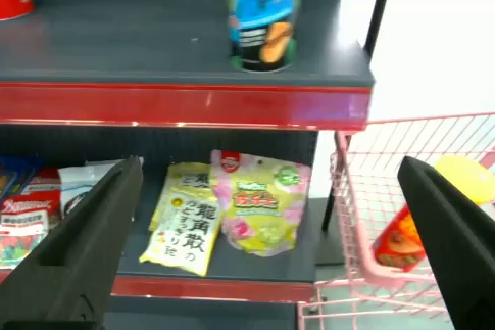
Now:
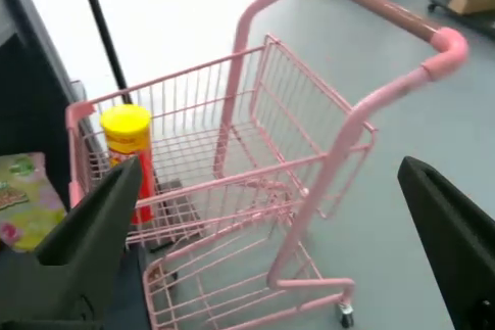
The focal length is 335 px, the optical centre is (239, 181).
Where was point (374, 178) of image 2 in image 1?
out of view
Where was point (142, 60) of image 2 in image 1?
hidden
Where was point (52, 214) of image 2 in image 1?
[286, 226]
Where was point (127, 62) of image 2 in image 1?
hidden
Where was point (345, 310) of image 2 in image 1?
out of view
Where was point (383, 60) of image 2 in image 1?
out of view
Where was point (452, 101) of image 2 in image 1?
out of view
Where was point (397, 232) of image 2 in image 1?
out of view
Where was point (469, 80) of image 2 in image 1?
out of view
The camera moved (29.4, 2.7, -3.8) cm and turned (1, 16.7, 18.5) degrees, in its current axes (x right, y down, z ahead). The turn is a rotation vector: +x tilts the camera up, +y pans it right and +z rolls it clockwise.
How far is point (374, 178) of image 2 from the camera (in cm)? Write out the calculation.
Same point in image 1: out of view, so can't triangulate
Estimated depth ≈ 157.6 cm
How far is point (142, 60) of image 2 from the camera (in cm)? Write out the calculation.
Same point in image 1: hidden, so can't triangulate
Estimated depth ≈ 220.7 cm
